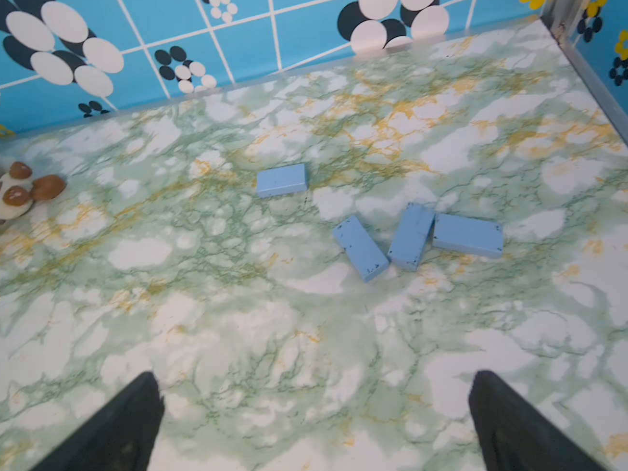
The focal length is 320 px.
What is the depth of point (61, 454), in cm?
6.9
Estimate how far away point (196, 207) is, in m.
0.405
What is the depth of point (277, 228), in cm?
36.6
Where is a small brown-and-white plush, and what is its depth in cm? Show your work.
Pixel: (15, 191)
Edges: (6, 173), (26, 211)
Span in the image = sqrt((26 - 6)^2 + (211 - 173)^2) = 43 px
Physical span ≈ 5.9 cm
Depth = focal length * physical span / span in the image = 320 * 5.9 / 43 = 43.9 cm
